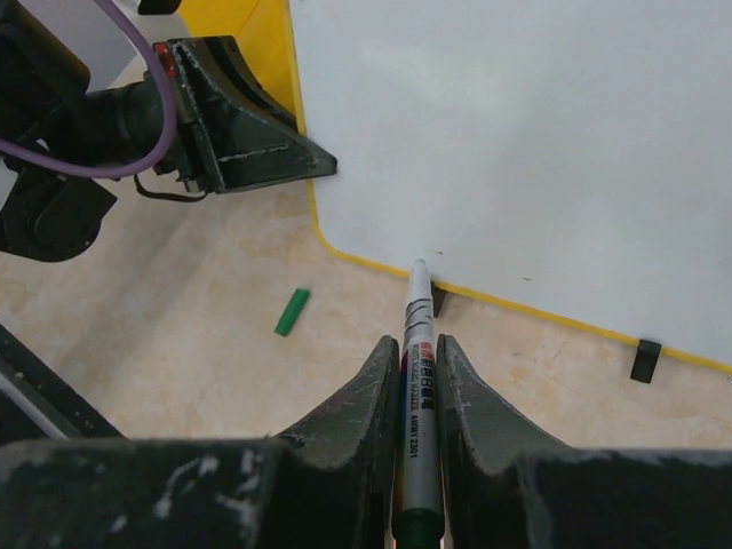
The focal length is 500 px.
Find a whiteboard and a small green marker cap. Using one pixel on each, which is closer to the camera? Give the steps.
Whiteboard: at (635, 162), depth ~ 25.6 cm
Small green marker cap: at (287, 319), depth ~ 41.0 cm
Depths: 25.6 < 41.0
Closer to the camera: whiteboard
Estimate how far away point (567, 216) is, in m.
0.292
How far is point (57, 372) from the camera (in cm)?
45.6
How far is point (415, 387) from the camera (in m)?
0.119
